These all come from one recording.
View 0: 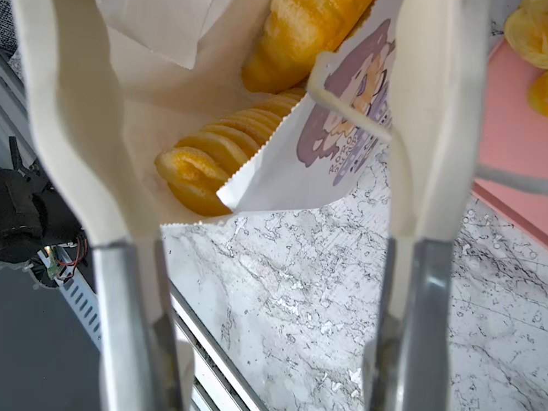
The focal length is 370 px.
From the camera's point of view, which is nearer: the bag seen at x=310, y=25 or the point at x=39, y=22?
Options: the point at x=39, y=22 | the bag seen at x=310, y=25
the point at x=39, y=22
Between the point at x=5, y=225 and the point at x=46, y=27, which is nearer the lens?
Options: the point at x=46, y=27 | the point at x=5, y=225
the point at x=46, y=27
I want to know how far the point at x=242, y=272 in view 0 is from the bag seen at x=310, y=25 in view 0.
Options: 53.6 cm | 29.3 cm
29.3 cm
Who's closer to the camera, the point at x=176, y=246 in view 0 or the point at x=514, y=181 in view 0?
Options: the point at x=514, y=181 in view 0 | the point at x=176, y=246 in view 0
the point at x=514, y=181 in view 0
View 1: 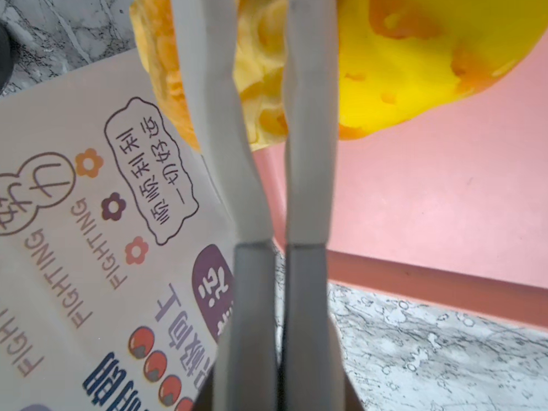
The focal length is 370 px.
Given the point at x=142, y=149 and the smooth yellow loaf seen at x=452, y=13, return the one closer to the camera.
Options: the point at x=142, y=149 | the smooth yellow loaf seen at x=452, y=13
the smooth yellow loaf seen at x=452, y=13
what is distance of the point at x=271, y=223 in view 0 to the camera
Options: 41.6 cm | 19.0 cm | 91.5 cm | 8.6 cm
41.6 cm
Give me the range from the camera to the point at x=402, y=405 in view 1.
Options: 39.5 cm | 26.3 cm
26.3 cm
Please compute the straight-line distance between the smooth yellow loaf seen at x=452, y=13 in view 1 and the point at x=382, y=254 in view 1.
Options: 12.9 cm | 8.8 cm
12.9 cm
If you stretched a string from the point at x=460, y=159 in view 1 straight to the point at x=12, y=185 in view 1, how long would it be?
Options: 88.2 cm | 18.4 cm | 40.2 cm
18.4 cm
